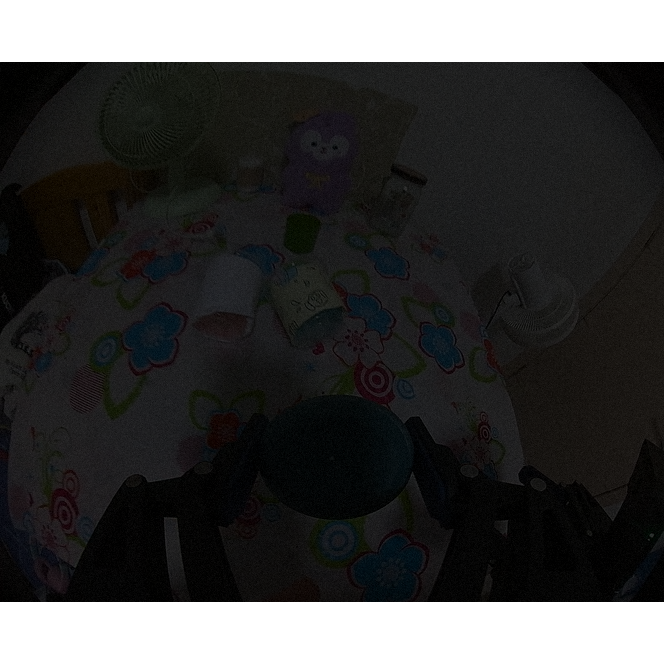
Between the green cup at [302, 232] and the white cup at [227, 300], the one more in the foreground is the white cup.
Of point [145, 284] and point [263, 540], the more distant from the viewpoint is point [145, 284].
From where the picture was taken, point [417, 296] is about 38.7 cm away.
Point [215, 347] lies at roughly 25.3 cm from the camera.
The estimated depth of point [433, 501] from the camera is 7.5 cm.
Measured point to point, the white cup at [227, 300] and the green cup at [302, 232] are 18.1 cm apart.
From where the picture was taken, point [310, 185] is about 40.4 cm away.
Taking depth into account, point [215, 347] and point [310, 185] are 35.1 cm apart.
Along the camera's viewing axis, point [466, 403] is 30.0 cm out.
